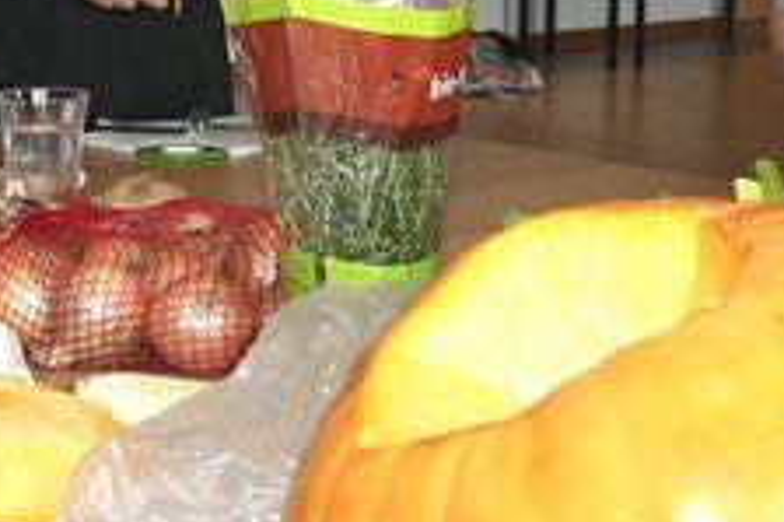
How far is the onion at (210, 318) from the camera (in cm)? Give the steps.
Edges: (145, 324), (261, 324)
True size ≈ 7.1 cm
Size in the image = 261 − 145 = 116 px
Focal length ≈ 2180 px
Distance = focal length × true size ÷ size in the image = 2180 × 7.1 ÷ 116 = 133.4 cm
